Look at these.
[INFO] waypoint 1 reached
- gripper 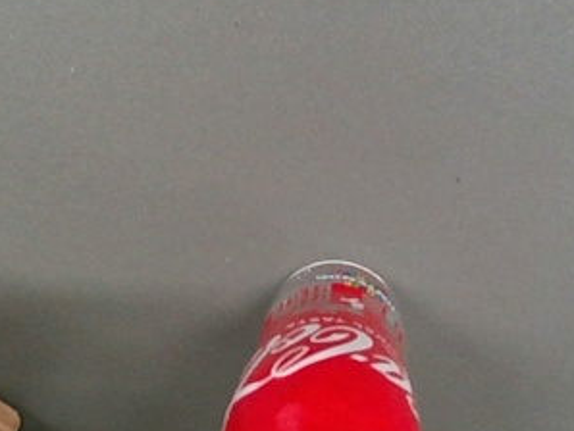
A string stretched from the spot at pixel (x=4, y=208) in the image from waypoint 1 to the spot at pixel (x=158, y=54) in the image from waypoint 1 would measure 0.085 meters.
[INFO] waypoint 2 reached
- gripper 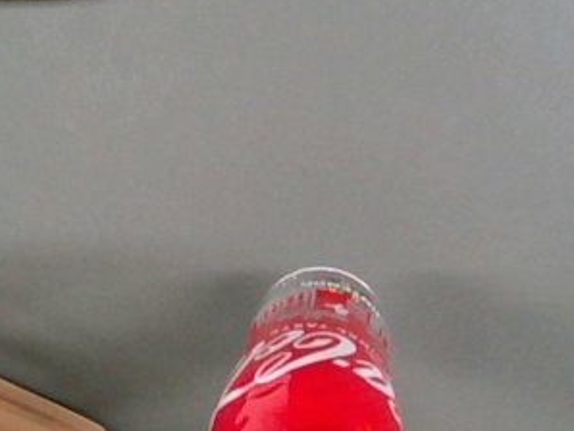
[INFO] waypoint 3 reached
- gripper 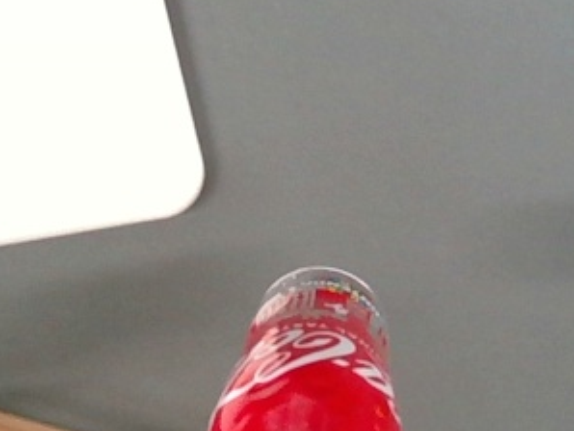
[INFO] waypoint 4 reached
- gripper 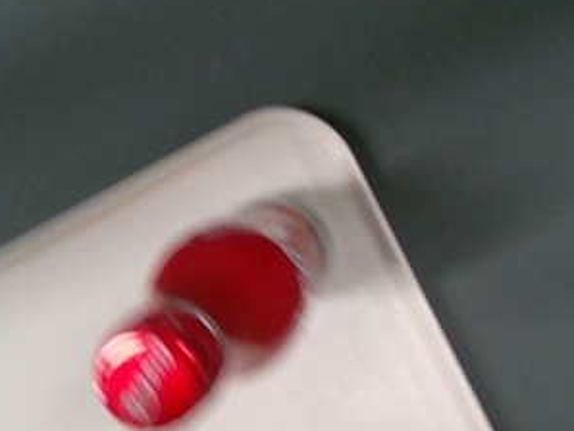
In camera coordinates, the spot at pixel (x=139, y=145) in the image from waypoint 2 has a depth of 0.376 meters.
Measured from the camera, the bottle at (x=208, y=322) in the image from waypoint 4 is 0.191 meters away.
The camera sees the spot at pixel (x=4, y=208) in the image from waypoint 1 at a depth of 0.294 meters.
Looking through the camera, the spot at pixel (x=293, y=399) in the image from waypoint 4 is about 0.351 meters away.
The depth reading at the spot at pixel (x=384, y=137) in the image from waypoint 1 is 0.278 meters.
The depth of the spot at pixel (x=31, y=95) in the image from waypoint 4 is 0.349 meters.
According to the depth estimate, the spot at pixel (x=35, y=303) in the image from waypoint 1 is 0.300 meters from the camera.
